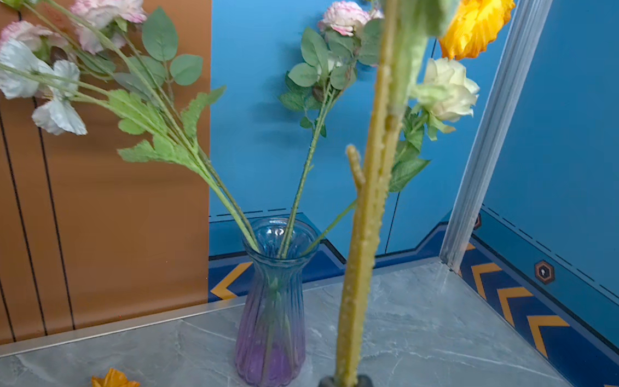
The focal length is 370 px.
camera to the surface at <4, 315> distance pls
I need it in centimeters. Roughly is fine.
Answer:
58 cm
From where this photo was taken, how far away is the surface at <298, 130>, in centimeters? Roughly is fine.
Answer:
63 cm
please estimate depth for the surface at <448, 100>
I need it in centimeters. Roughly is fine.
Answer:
40 cm
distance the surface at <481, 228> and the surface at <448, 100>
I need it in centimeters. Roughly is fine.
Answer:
55 cm
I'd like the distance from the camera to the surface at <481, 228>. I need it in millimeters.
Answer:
850 mm
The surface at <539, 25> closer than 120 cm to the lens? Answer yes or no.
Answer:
yes
